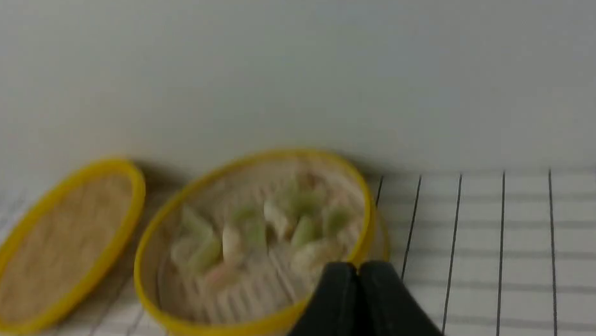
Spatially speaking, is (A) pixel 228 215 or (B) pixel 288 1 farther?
(A) pixel 228 215

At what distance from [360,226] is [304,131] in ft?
0.430

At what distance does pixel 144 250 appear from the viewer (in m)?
0.645

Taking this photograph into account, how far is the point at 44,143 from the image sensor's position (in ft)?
2.714

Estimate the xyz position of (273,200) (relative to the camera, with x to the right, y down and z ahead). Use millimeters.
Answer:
(-29, 38, 684)

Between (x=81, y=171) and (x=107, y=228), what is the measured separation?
0.129 meters

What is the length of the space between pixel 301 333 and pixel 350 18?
475mm

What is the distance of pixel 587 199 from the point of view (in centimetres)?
59.2

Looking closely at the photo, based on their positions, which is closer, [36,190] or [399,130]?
[399,130]

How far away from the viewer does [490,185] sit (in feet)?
2.149

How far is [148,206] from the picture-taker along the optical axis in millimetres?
815

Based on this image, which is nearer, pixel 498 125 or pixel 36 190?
pixel 498 125

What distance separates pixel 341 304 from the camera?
0.096 meters

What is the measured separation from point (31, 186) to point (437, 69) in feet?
2.205

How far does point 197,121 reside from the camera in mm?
703

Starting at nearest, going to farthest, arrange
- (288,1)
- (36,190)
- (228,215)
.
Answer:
(288,1) < (228,215) < (36,190)

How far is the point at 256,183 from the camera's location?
0.709 m

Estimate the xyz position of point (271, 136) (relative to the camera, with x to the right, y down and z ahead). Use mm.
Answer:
(-30, -37, 687)

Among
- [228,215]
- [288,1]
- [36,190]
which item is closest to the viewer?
[288,1]

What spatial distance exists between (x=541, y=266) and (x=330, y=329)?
20.65 inches

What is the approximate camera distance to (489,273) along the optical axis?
571 millimetres

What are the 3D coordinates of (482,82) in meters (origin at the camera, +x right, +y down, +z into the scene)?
(0.176, -0.082, 0.545)

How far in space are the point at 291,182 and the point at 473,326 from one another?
10.35 inches
